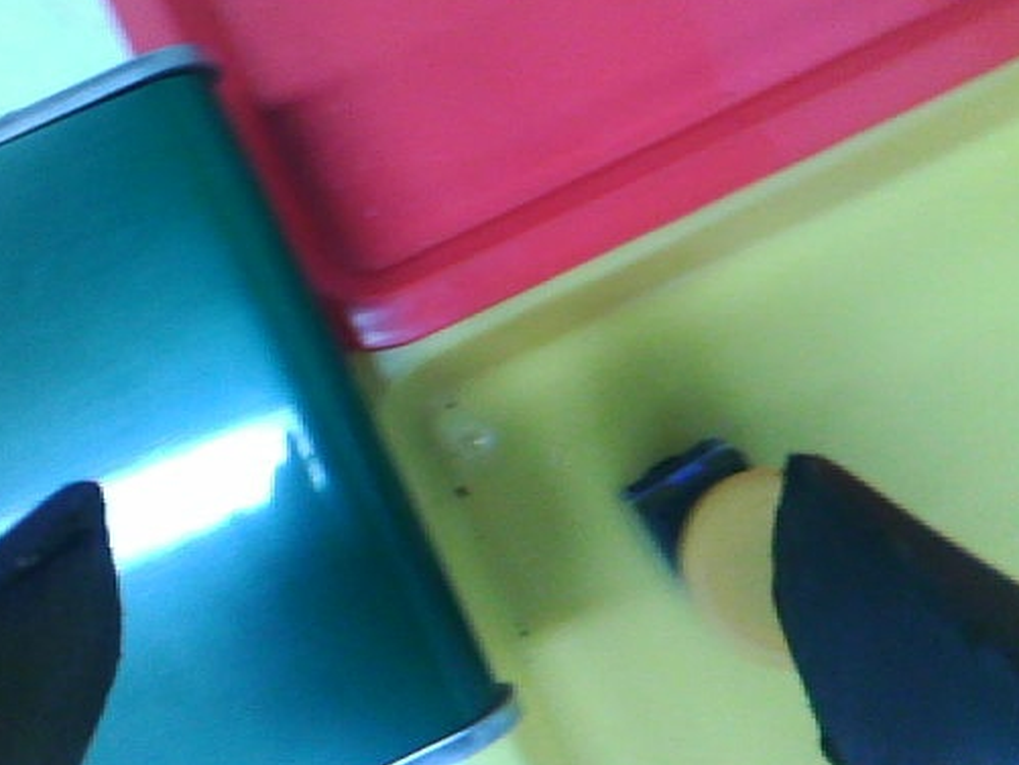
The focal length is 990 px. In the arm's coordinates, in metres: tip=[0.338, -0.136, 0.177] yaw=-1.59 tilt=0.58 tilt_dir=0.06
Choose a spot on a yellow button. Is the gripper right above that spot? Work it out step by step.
Yellow button: at (731, 548)
Going straight down, the gripper lands at: (480, 517)
Error right in the image ≈ 0.056 m
Error up in the image ≈ -0.007 m
Image right, in the arm's axes = (cos(yaw), sin(yaw)) = (cos(-1.59), sin(-1.59)) = (-0.019, -1.000)
Image up, in the arm's axes = (-sin(yaw), cos(yaw)) = (1.000, -0.019)
Move = error right × image right + error up × image up = 0.056 × (-0.019, -1.000) + (-0.007) × (1.000, -0.019) = (-0.008, -0.056) m
Goal = tip + move = (0.338, -0.136) + (-0.008, -0.056) = (0.330, -0.192) m
Distance to move = √((-0.008)² + (-0.056)²) = 0.057 m
Lined up (within 0.02 m)? 0.057 ≥ 0.02, so no
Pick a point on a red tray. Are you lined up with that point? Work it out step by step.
Red tray: at (605, 35)
Going straight down, the gripper lands at: (480, 517)
Error right in the image ≈ 0.040 m
Error up in the image ≈ 0.130 m
Image right, in the arm's axes = (cos(yaw), sin(yaw)) = (cos(-1.59), sin(-1.59)) = (-0.019, -1.000)
Image up, in the arm's axes = (-sin(yaw), cos(yaw)) = (1.000, -0.019)
Move = error right × image right + error up × image up = 0.040 × (-0.019, -1.000) + 0.130 × (1.000, -0.019) = (0.129, -0.042) m
Goal = tip + move = (0.338, -0.136) + (0.129, -0.042) = (0.467, -0.178) m
Distance to move = √(0.129² + (-0.042)²) = 0.136 m
Lined up (within 0.02 m)? 0.136 ≥ 0.02, so no
